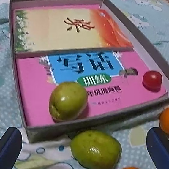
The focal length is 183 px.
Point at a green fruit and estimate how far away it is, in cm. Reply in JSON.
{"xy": [68, 100], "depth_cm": 18.6}
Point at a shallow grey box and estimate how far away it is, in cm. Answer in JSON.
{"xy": [150, 47], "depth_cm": 30.7}
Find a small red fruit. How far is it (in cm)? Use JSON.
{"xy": [152, 80], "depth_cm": 25.4}
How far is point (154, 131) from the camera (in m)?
0.10
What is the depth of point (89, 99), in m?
0.23
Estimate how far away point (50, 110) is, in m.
0.19
